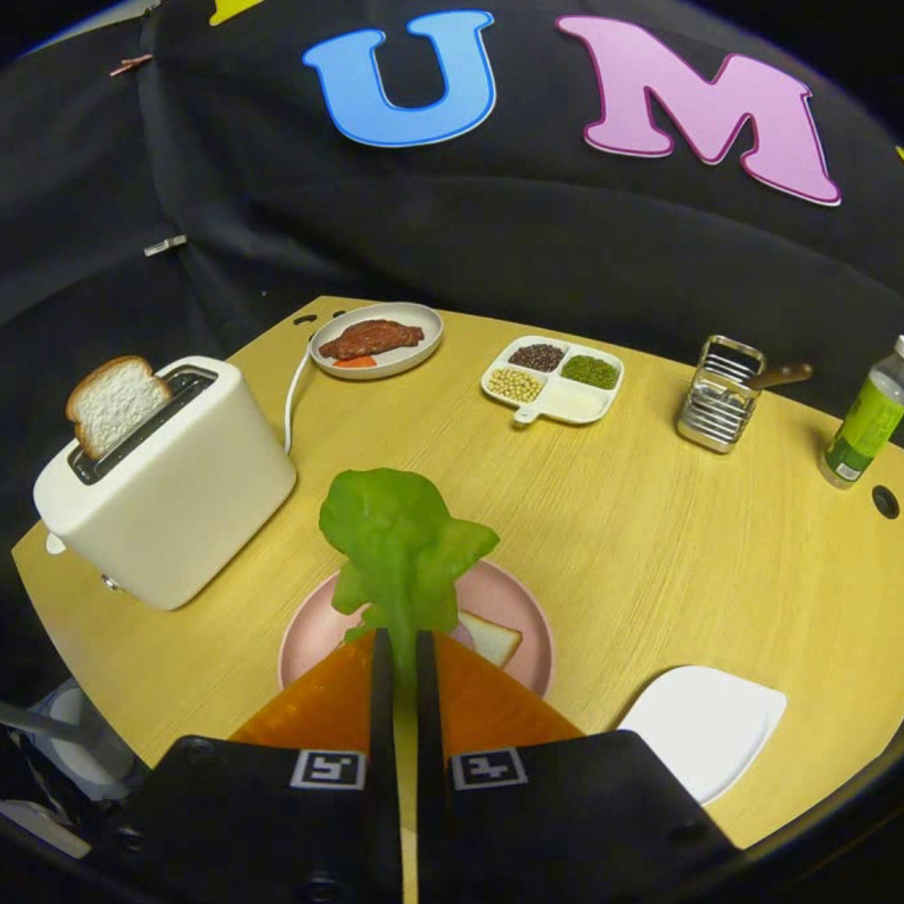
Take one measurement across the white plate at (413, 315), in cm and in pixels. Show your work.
Actual span ~ 21.0 cm
Edge pixels: (310, 357), (443, 324)
Span in the image = sqrt((443 - 310)**2 + (357 - 324)**2) = 137 px
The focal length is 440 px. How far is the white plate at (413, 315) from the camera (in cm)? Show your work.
Distance = focal length * actual span / span in the image = 440 * 21.0 / 137 = 67.4 cm
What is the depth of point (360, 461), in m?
0.472
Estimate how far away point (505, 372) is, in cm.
52.3
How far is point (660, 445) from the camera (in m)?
0.416
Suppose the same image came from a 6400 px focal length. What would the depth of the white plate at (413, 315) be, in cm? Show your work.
Distance = focal length * actual span / span in the image = 6400 * 21.0 / 137 = 981.0 cm
